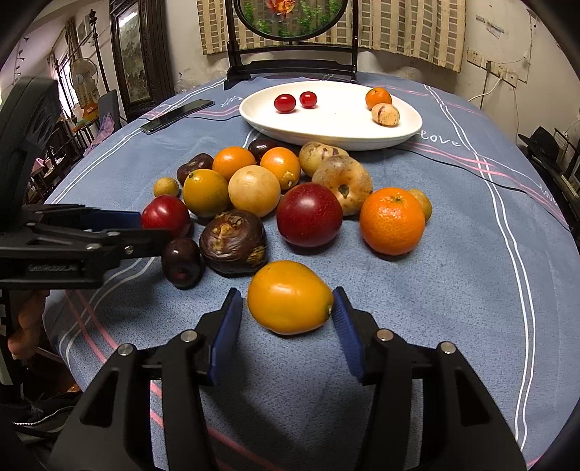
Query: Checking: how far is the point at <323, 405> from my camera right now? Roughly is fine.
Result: 8 centimeters
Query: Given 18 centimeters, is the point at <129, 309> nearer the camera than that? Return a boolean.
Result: true
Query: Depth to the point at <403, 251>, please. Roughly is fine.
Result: 13 centimeters
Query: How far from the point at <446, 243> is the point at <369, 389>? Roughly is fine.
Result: 12 centimeters
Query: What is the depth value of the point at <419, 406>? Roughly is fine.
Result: 7 centimeters
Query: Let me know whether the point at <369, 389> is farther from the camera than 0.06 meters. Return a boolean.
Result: true
